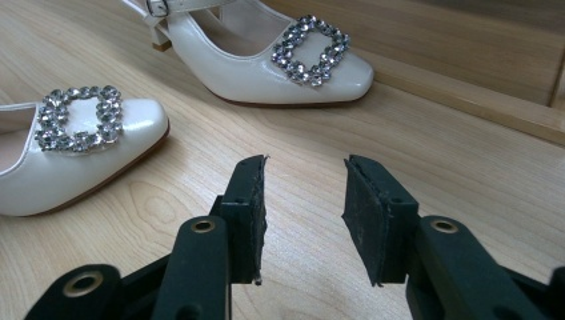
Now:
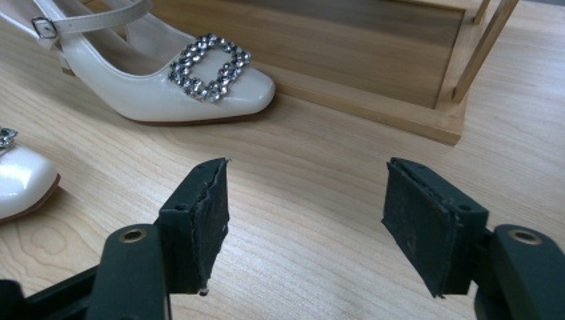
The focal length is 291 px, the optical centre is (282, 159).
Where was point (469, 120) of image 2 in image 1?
out of view
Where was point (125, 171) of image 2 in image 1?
[222, 150]
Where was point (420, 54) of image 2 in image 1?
[529, 42]
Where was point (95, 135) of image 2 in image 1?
[189, 112]
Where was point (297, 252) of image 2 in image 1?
hidden
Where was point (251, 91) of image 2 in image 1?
[350, 77]
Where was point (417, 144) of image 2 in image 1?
[528, 145]
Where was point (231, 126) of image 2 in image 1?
[322, 111]
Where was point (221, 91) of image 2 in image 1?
[324, 76]
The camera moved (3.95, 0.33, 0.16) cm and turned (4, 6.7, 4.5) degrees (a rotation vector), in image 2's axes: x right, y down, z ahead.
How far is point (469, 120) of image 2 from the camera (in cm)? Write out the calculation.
Same point in image 1: out of view, so can't triangulate
Estimated depth ~ 20.9 cm
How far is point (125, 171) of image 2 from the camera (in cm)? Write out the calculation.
Same point in image 1: (222, 150)
Lens distortion: small
With the camera's turn undone = (222, 150) rotated by (-4, -6.7, -4.5) degrees = (186, 177)
Disparity in x = 186 - 125 = 61 px
Pixels from centre = 186 - 282 = -96 px
Depth = (focal length * move right - pixels from centre * move ahead) / disparity = (291 * 3.95 - (-96) * 0.16) / 61 = (1149.45 - (-15.36)) / 61 = 1164.81 / 61 = 19.1 cm
